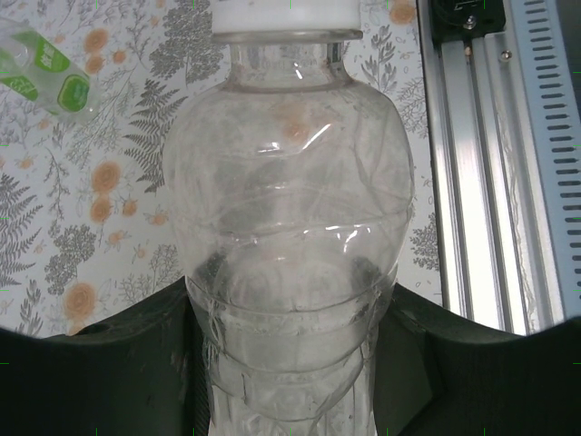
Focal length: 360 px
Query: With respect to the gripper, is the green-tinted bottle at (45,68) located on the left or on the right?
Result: left
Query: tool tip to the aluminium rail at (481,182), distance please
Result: 0.263 m
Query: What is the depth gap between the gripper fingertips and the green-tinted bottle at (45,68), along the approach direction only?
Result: 0.288 m
